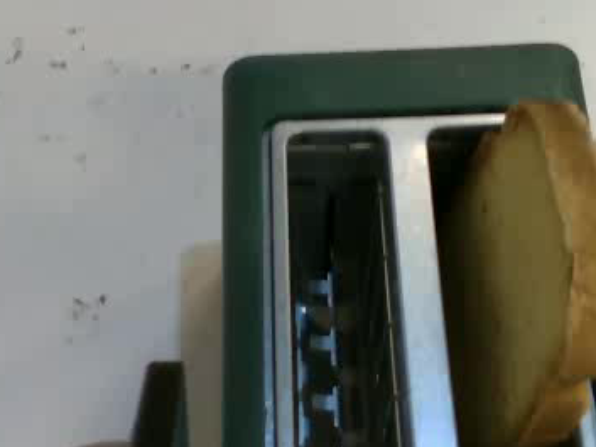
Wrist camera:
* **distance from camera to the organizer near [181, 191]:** Not in this picture.
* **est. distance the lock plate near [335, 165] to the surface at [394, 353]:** Lock plate not visible.
